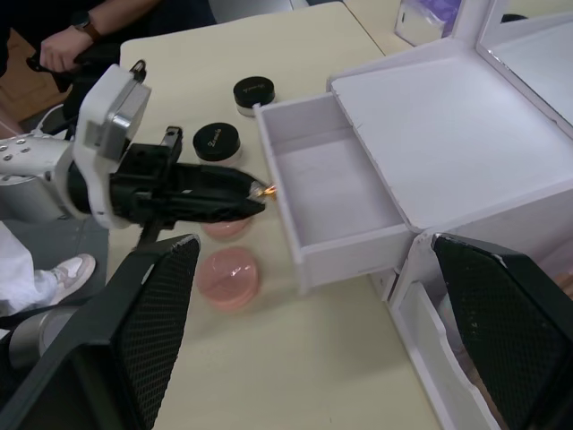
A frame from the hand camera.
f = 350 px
(1) distance camera the round pink makeup sponges at column 231, row 277
A. 137.6cm
B. 51.9cm
C. 31.8cm
D. 84.5cm
Solution: C. 31.8cm
(2) Which sits further from the lens, the point at column 196, row 194 or the point at column 72, row 263?
A. the point at column 196, row 194
B. the point at column 72, row 263
Solution: B. the point at column 72, row 263
(3) More than 150cm between the camera and the point at column 46, row 276?
A. No
B. Yes
Solution: A. No
(4) please estimate depth for the point at column 17, row 160
A. 36.5cm
B. 24.2cm
Solution: B. 24.2cm
